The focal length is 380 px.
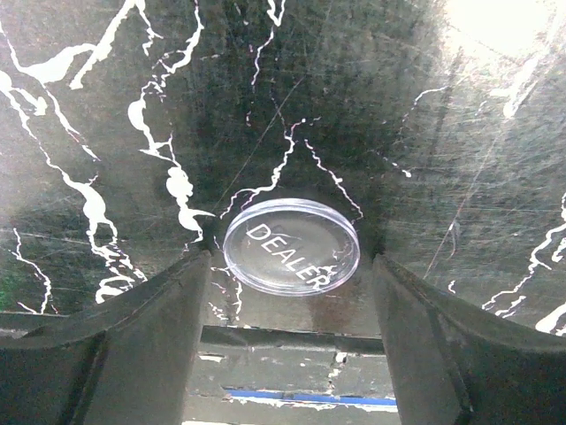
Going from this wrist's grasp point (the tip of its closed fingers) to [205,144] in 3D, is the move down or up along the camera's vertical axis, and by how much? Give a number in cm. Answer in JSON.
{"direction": "up", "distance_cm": 3.9}

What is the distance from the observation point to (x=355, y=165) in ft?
0.382

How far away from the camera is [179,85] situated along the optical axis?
10.2cm

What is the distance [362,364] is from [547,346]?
0.562 ft

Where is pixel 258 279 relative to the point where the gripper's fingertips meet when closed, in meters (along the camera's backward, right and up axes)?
(-0.008, -0.013, -0.008)

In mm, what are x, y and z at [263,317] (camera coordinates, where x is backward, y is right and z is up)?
(-182, -9, -50)

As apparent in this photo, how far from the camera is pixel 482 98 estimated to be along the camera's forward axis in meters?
0.099

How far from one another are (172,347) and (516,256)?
0.414 feet

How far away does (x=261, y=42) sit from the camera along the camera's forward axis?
93 millimetres

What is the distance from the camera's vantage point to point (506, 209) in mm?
125

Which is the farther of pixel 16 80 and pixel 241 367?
pixel 241 367

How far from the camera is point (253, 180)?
123mm

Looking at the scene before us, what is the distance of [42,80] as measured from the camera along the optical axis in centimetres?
10.3

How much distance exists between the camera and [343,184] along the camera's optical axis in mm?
122

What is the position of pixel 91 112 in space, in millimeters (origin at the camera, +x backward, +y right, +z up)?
(-109, -54, 28)

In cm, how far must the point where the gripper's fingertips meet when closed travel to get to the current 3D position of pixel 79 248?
8.3

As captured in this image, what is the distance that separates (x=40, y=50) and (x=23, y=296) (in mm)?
130

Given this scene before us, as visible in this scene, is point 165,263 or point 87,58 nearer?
point 87,58

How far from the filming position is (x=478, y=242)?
0.449 feet

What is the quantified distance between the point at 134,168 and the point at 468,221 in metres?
0.113

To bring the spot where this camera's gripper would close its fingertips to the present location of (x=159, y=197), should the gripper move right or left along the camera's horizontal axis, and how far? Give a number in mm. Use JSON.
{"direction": "left", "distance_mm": 44}

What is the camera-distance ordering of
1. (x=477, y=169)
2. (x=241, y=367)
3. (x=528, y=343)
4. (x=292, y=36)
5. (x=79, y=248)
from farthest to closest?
(x=241, y=367) > (x=79, y=248) > (x=477, y=169) > (x=292, y=36) > (x=528, y=343)

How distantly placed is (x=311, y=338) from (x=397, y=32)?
0.515 ft

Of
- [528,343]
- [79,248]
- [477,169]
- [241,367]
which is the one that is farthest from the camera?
[241,367]

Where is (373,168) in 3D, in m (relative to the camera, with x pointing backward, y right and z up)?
(-0.117, 0.028, 0.013)

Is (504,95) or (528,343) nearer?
(528,343)
